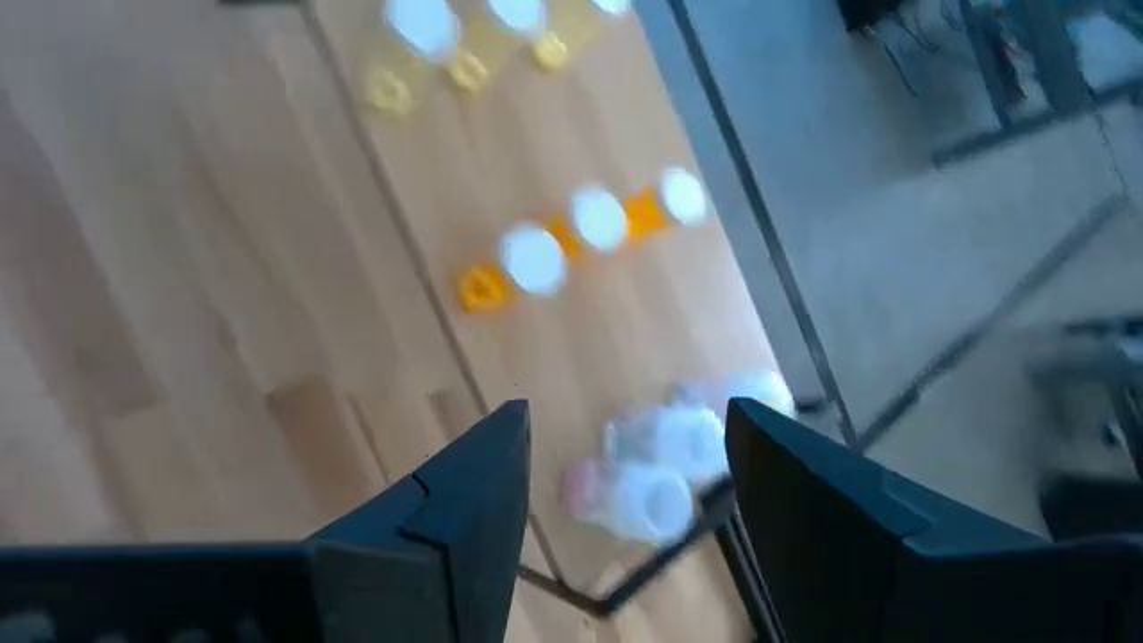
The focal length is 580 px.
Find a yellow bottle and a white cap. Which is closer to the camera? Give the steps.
Yellow bottle: at (554, 52), depth: about 31.2 cm
White cap: at (597, 208), depth: about 24.5 cm
Comparison: 24.5 < 31.2
Answer: white cap
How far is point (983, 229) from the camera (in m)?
2.805
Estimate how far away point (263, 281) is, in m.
0.362
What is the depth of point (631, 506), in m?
0.239
